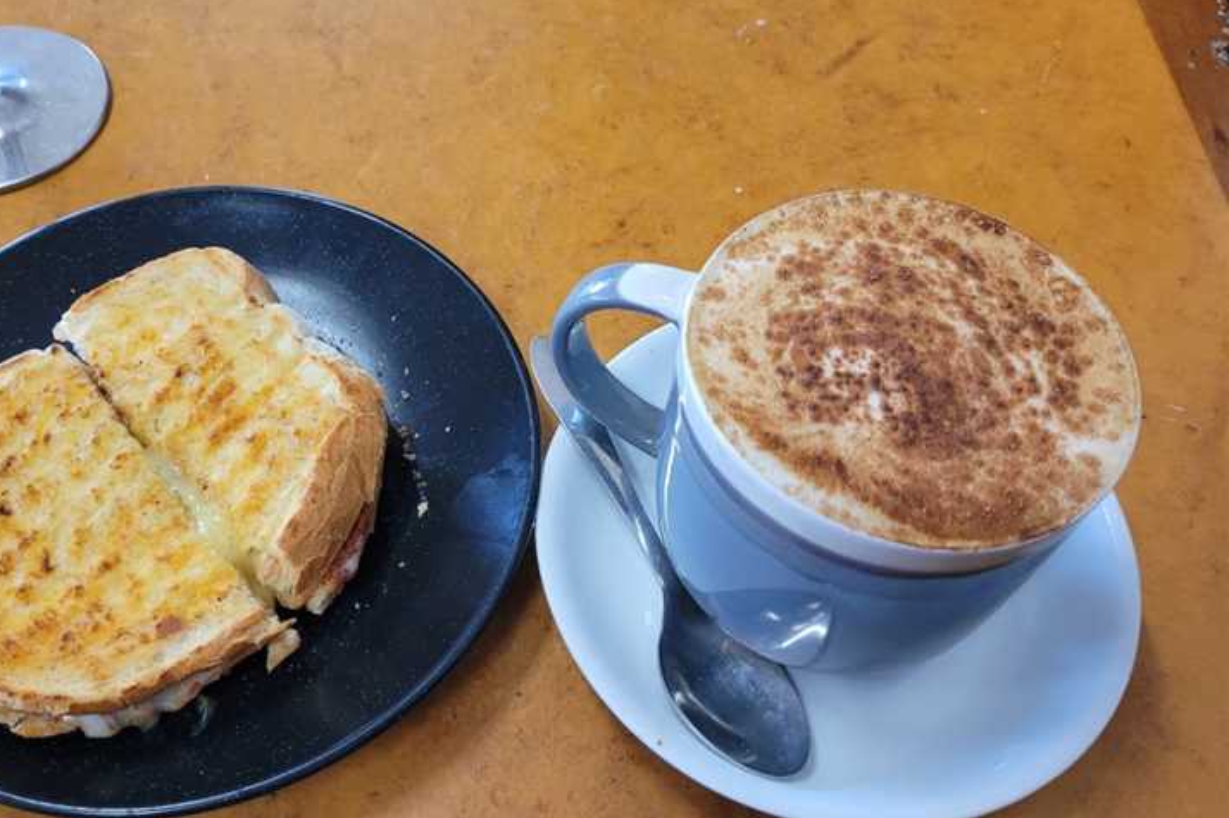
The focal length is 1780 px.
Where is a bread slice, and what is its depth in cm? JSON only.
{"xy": [61, 563], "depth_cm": 47.8}
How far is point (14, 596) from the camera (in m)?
0.472
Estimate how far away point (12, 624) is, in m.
0.467
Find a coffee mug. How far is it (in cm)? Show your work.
Position in the image: (764, 527)
Edges: (552, 331), (935, 651)
Size in pixels = √((935 − 552)² + (651 − 331)²) = 499 px
Real size ≈ 11.0 cm
Distance = focal length × real size ÷ size in pixels = 1780 × 11.0 ÷ 499 = 39.2 cm
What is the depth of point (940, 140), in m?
0.579
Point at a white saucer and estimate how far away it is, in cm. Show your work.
Position in the image: (857, 720)
Edges: (542, 581), (1100, 725)
Size in pixels = √((1100 − 542)² + (725 − 581)²) = 576 px
Real size ≈ 13.8 cm
Distance = focal length × real size ÷ size in pixels = 1780 × 13.8 ÷ 576 = 42.6 cm
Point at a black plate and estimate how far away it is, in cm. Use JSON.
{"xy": [340, 648], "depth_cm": 45.9}
